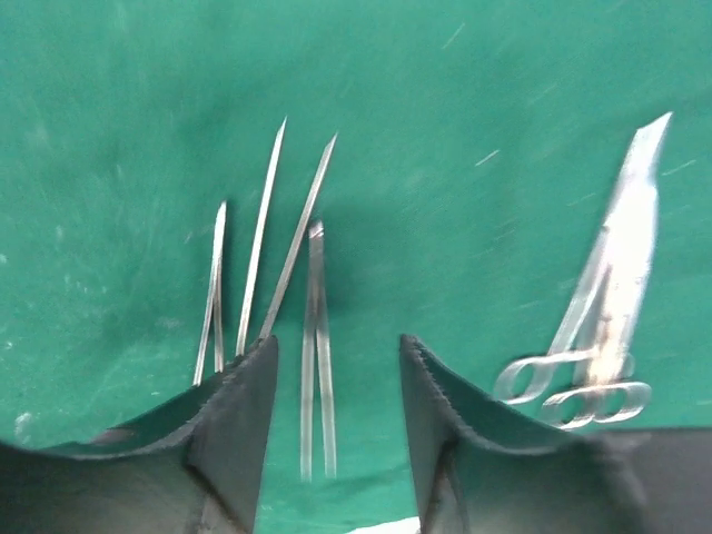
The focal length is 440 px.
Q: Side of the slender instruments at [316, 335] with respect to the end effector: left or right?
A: Left
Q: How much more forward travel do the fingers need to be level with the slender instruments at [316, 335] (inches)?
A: 0.9 in
